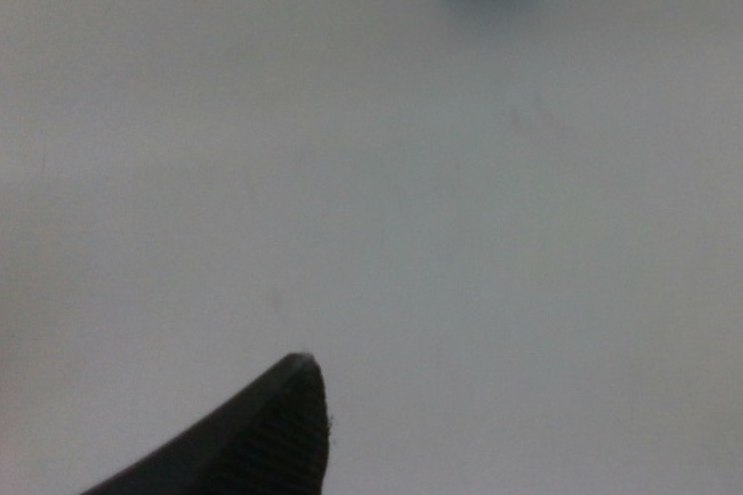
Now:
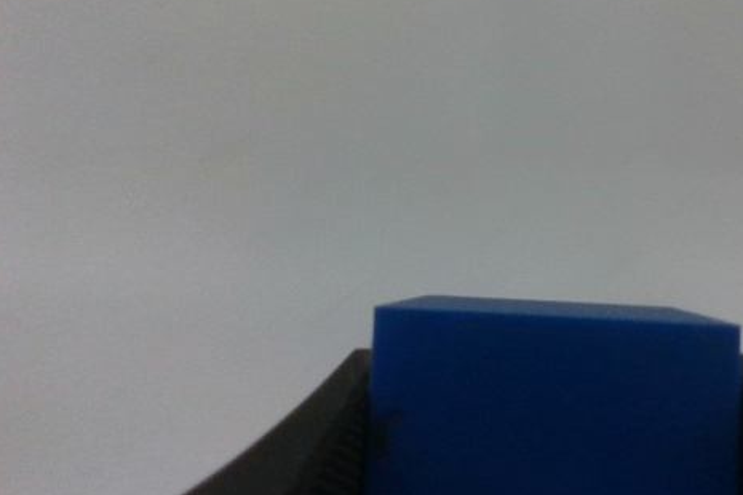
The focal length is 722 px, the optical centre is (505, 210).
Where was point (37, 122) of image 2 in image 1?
[31, 116]
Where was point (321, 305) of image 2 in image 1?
[244, 208]
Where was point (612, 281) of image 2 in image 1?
[462, 150]
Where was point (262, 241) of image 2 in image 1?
[197, 169]
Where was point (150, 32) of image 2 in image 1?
[110, 40]
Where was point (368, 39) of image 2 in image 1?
[264, 15]
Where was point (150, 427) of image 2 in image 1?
[119, 323]
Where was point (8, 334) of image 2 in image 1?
[10, 273]
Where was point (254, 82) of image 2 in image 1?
[185, 59]
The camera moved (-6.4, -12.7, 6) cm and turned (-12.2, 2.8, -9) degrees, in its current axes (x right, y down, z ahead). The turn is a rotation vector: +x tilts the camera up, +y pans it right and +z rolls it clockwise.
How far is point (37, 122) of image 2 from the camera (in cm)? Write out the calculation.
Match in image 1: (31, 116)
Lens distortion: small
Without the rotation = (31, 116) rotated by (12.2, -2.8, 9) degrees = (-19, -139)
Parallax in y = -139 − 122 = -261 px
Pixels from centre = -139 − 210 = -349 px
Depth = (focal length × move down − pixels from centre × move ahead) / parallax = (722 × (-12.7) − (-349) × 6) / (-261) = (-9169.4 − (-2094)) / (-261) = -7075.4 / (-261) = 27.1 cm
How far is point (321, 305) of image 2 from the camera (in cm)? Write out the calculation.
Match in image 1: (244, 208)
Lens distortion: small
Without the rotation = (244, 208) rotated by (12.2, -2.8, 9) degrees = (211, 4)
Parallax in y = 4 − 305 = -301 px
Pixels from centre = 4 − 210 = -206 px
Depth = (focal length × move down − pixels from centre × move ahead) / parallax = (722 × (-12.7) − (-206) × 6) / (-301) = (-9169.4 − (-1236)) / (-301) = -7933.4 / (-301) = 26.4 cm
